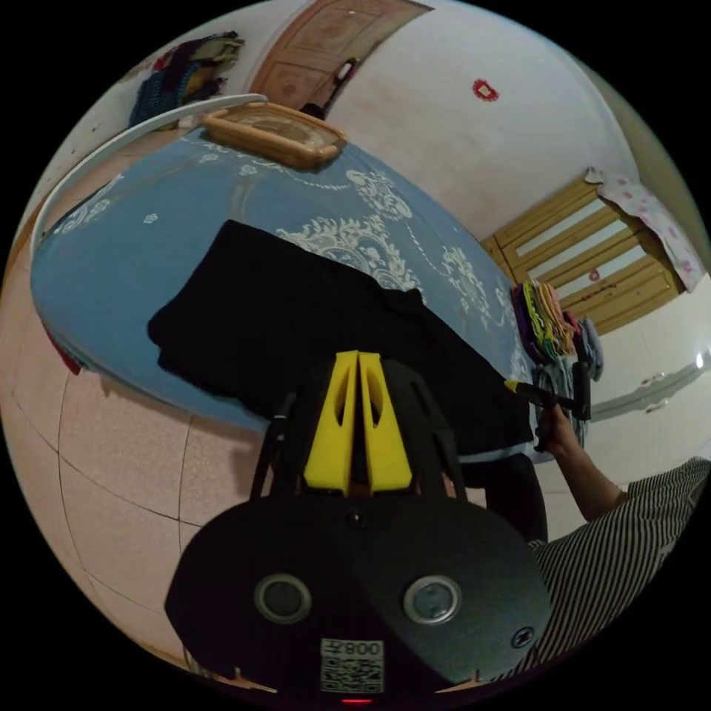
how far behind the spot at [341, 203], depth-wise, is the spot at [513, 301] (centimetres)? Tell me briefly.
The spot at [513, 301] is 59.3 centimeters farther back.
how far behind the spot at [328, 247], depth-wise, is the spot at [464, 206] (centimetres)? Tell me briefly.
The spot at [464, 206] is 184.0 centimeters farther back.
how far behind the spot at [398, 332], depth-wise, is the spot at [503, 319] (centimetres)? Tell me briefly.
The spot at [503, 319] is 46.5 centimeters farther back.
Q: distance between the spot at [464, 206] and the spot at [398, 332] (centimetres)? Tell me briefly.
About 314.1 centimeters, straight-line.
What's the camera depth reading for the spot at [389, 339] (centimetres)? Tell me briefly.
39.4 centimeters or so.
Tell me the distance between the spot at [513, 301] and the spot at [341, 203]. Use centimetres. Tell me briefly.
About 117.8 centimeters apart.
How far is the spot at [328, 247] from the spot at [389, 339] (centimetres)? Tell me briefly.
It comes to 23.5 centimeters.
